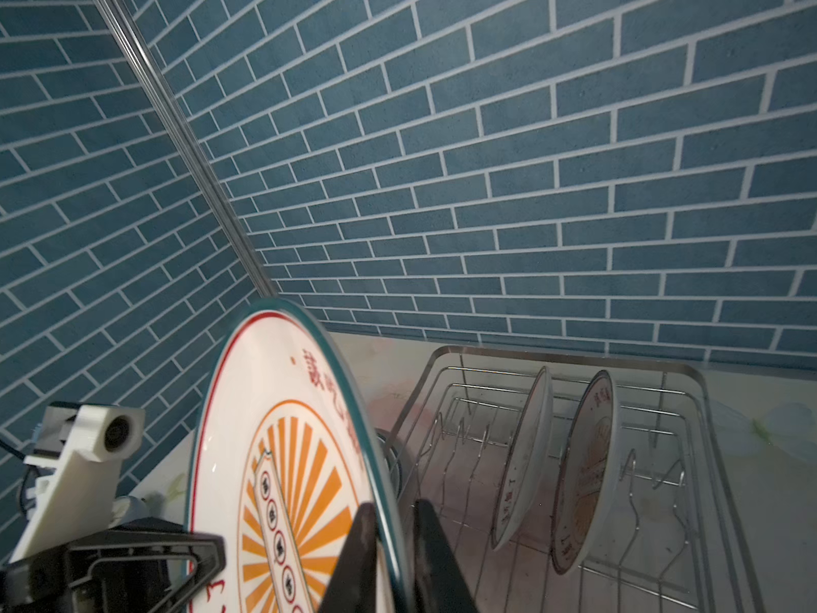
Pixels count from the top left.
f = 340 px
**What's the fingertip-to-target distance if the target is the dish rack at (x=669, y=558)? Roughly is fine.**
16 inches

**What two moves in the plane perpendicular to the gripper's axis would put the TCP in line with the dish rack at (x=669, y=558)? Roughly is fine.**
11 inches right, 10 inches down

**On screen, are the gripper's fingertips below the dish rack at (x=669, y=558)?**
no

